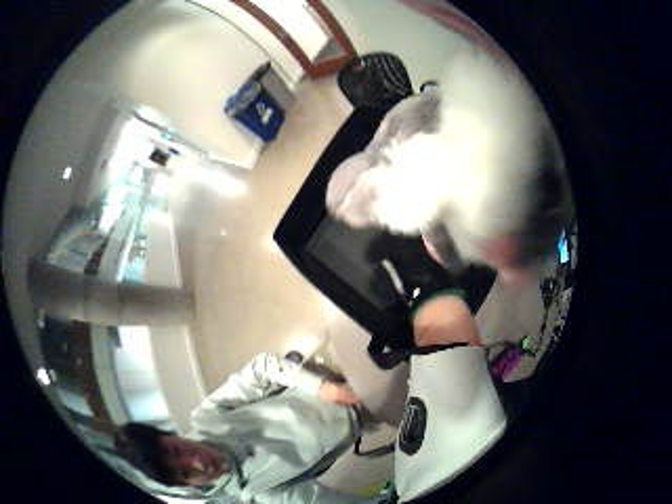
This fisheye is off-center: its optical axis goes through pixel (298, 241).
How far off is the point at 402,265 from whoever took this picture, in inches? No need to be exact. Don't use digits.

Thirteen inches

Which is at a greater distance from the camera, the point at 418,269 or the point at 248,374?

The point at 248,374

What's the z-distance of the point at 389,248 from the camera, in inches? No need to be exact. Don't use digits.

Fourteen inches

The point at 259,383 is how far from the camera, in inches? No need to be exact. Don't use digits.

Seventeen inches

Work out how far the point at 309,383 is from the camera's viewpoint. I need it in inches. No need to be exact. Don't use digits.

Seventeen inches

From the camera, how far is the point at 265,383, in inches? No need to be exact. Don't use digits.

Seventeen inches

I'd like to know the distance between the point at 389,248 and the point at 248,374. I need it in inches. No need to be exact. Don't use digits.

Twenty-three inches

Please estimate how far the point at 259,383 lies from the point at 402,265. I need it in inches. No need to be exact. Don't use digits.

Twenty-three inches

